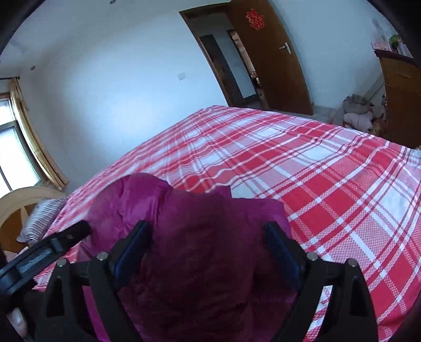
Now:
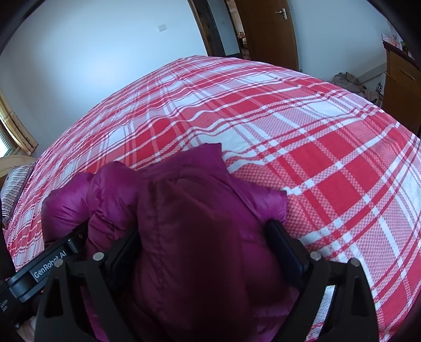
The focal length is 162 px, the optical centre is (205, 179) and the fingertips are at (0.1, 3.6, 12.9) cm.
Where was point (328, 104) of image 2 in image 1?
[320, 148]
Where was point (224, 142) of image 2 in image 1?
[238, 194]
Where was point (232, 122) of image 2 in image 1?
[243, 178]
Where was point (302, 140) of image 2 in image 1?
[292, 186]
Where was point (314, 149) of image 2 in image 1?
[300, 191]
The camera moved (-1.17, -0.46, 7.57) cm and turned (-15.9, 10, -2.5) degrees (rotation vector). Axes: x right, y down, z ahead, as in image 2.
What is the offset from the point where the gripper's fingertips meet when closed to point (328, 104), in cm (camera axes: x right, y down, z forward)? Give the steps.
In image 1: (320, 148)
Lens distortion: too large to triangulate
Depth ~ 15.9 cm
Right of the camera ~ 17.4 cm
Down from the camera ~ -10.5 cm
Offset = (right, down, depth) - fingertips = (17.4, -10.5, 15.9) - (0.1, 3.6, 12.9) = (17.3, -14.1, 3.0) cm
Is that point where the fingertips would close? no
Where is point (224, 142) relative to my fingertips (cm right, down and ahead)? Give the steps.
In image 1: (238, 194)
Lens distortion: small
With the camera's turn undone = (238, 194) rotated by (15.9, -10, 2.5) degrees = (210, 150)
Disparity in x = 210 - 224 = -14 px
Pixels from centre = 210 - 205 = 5 px
Depth = (focal length * move right - pixels from centre * move ahead) / disparity = (162 * (-1.17) - 5 * 7.57) / (-14) = (-189.54 - 37.85) / (-14) = -227.39 / (-14) = 16.2 cm
Right of the camera = (x - centre x) * depth / focal length = (224 - 205) * 16.2 / 162 = 1.9 cm
Down from the camera = (y - centre y) * depth / focal length = (142 - 179) * 16.2 / 162 = -3.7 cm
Offset = (right, down, depth) - fingertips = (1.9, -3.7, 16.2) - (0.1, 3.6, 12.9) = (1.8, -7.3, 3.3) cm
Is that point where the fingertips would close? no
